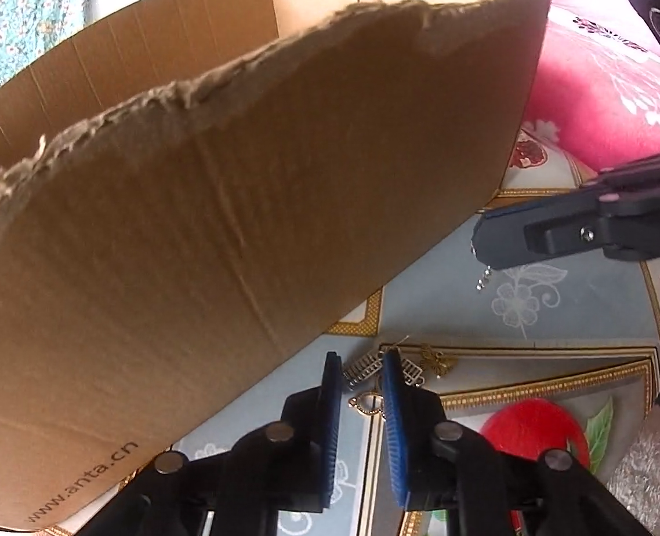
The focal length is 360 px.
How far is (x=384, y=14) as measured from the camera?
5.8 cm

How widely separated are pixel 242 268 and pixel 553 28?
41.9cm

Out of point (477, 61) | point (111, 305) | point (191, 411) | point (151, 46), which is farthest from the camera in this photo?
point (151, 46)

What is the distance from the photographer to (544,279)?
0.14 m

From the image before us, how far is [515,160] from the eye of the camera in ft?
0.62

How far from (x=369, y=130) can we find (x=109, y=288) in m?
0.07

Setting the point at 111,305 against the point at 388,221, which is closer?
the point at 111,305

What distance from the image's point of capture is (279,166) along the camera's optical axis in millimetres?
70

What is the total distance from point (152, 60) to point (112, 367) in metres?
0.23

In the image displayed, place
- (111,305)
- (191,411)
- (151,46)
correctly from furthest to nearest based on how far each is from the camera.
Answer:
(151,46) > (191,411) > (111,305)

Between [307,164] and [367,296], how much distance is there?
0.08 m

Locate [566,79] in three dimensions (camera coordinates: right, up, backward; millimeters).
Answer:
(199, 166, -224)

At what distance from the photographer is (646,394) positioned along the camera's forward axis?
101mm

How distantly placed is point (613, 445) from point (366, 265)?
12.5 cm

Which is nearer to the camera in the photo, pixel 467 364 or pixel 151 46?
pixel 467 364

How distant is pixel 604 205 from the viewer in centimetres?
8.1

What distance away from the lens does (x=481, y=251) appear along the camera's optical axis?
0.12 metres

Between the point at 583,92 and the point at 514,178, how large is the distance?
0.15 metres

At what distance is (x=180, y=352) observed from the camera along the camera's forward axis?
8.7 centimetres

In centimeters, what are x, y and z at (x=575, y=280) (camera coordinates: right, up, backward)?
(11.5, -0.5, -13.9)

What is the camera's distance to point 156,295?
7.0 centimetres

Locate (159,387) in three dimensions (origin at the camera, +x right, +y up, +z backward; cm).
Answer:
(-4.9, -3.4, -9.0)

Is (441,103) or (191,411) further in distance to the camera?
(191,411)
